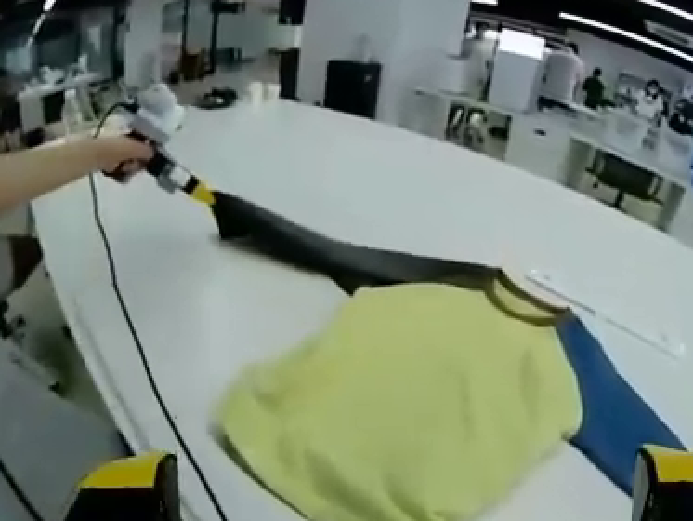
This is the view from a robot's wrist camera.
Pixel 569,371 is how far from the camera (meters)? 0.4 metres
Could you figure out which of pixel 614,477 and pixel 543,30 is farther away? pixel 543,30
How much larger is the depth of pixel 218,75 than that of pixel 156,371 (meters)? 5.1 metres
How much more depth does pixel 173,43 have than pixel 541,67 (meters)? 2.9 metres
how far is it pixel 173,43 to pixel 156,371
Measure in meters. 6.4 metres
